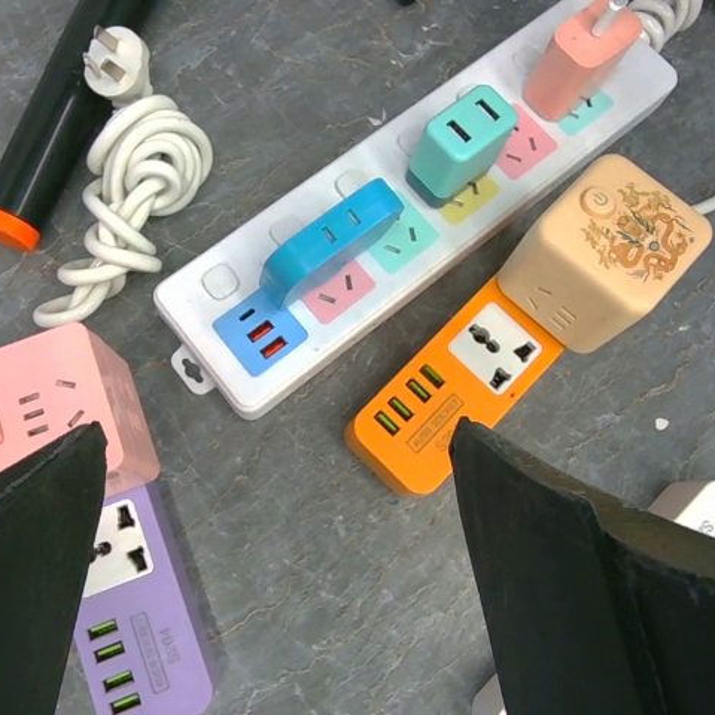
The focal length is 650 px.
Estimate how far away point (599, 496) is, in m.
0.099
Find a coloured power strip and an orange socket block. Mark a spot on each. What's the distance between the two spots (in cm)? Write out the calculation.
Coloured power strip: pixel (258, 346), depth ≈ 30.5 cm
Orange socket block: pixel (452, 386), depth ≈ 30.2 cm
Offset in the image plane ≈ 9.2 cm
Depth offset = 30.5 − 30.2 = 0.3 cm
Total distance = √(offset in the image plane² + depth offset²) = √(9.2² + 0.3²) = 9.2 cm
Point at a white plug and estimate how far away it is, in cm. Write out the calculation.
Position in the image: (118, 55)
Edges: (86, 68), (150, 63)
Size in pixels = √((150 − 86)² + (68 − 63)²) = 64 px
Real size ≈ 3.2 cm
Distance = focal length × real size / size in pixels = 650 × 3.2 / 64 = 32.5 cm
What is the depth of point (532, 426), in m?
0.330
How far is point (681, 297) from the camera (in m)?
0.349
